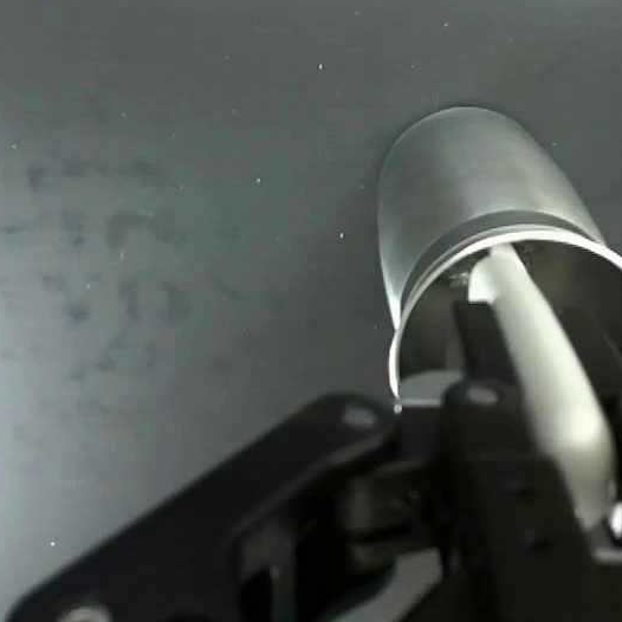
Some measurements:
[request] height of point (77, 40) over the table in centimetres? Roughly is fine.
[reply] Its height is 0 centimetres.
